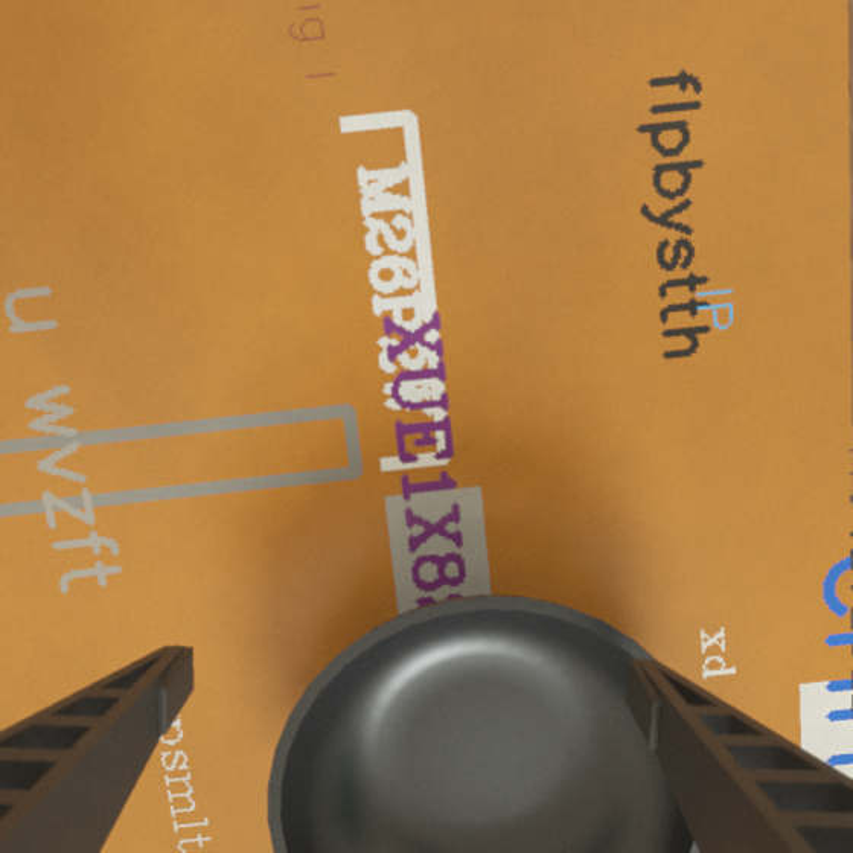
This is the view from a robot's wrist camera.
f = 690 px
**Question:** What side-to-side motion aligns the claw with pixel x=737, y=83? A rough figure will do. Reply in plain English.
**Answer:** Best guess: 0.07 m to the right.

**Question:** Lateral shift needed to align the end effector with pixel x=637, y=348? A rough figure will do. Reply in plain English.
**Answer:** Approximately 0.05 m to the right.

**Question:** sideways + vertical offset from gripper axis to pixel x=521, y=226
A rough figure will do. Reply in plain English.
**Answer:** I'd say 0.03 m to the right and 0.09 m up.

